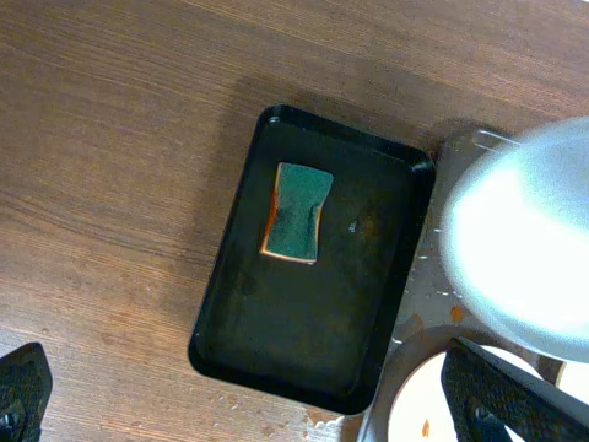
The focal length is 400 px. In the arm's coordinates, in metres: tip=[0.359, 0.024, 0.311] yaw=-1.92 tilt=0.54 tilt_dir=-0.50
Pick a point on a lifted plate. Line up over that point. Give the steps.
Lifted plate: at (555, 240)
Going straight down, the gripper lands at: (222, 276)
Error right in the picture ≈ 0.243 m
Error up in the picture ≈ 0.036 m
Picture right, in the arm's axes = (cos(yaw), sin(yaw)) = (cos(-1.92), sin(-1.92)) = (-0.342, -0.940)
Picture up, in the arm's axes = (-sin(yaw), cos(yaw)) = (0.940, -0.342)
Move = error right × picture right + error up × picture up = 0.243 × (-0.342, -0.940) + 0.036 × (0.940, -0.342) = (-0.049, -0.241) m
New position = tip + move = (0.359, 0.024) + (-0.049, -0.241) = (0.310, -0.217) m
Distance to move = √((-0.049)² + (-0.241)²) = 0.246 m
Lined up to begin with (within 0.02 m)? 0.246 ≥ 0.02, so no
